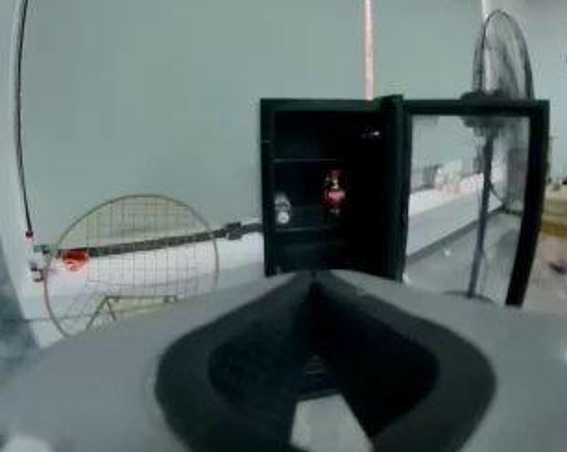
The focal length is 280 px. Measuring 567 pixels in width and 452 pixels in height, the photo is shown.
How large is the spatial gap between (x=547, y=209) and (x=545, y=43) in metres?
2.178

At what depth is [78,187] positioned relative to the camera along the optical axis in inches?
39.12

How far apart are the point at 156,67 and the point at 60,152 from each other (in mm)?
518

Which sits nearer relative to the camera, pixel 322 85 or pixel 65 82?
pixel 65 82

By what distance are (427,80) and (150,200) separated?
1806mm

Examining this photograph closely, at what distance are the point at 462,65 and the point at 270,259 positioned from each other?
6.942 feet

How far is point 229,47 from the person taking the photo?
3.301ft

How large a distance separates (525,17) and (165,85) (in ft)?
10.986

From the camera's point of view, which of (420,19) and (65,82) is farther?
(420,19)

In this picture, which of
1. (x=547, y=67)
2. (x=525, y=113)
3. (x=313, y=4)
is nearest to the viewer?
(x=525, y=113)

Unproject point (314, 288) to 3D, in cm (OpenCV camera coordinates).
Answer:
(1.2, 2.5, 11.4)

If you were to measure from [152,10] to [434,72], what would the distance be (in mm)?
1784

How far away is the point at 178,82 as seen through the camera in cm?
98.6

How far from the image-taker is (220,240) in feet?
4.136

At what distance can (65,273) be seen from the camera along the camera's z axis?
994 mm

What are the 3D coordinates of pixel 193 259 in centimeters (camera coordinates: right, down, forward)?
(-36.3, 14.3, 114.1)

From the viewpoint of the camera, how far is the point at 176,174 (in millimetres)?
1126

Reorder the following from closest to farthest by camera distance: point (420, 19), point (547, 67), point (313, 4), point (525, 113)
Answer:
point (525, 113)
point (313, 4)
point (420, 19)
point (547, 67)

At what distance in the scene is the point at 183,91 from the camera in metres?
1.010

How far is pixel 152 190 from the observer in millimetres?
1112

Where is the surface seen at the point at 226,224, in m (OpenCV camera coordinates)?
(-0.261, -0.003, 1.285)

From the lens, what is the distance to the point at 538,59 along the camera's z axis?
183.2 centimetres

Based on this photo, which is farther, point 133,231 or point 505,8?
point 505,8
